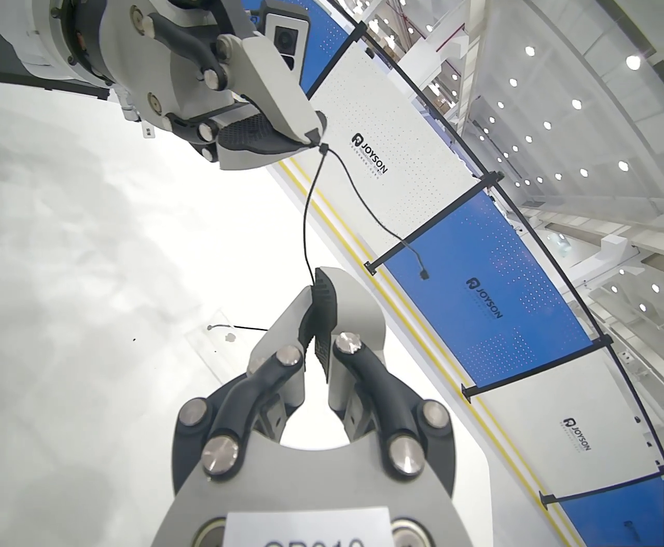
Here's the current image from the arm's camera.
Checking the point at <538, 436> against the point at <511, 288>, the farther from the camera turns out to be the point at <538, 436>.
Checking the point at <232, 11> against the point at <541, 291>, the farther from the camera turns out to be the point at <541, 291>.
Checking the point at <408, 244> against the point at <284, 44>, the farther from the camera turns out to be the point at <408, 244>.
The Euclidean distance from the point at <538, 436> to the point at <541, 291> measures 1.4 meters.
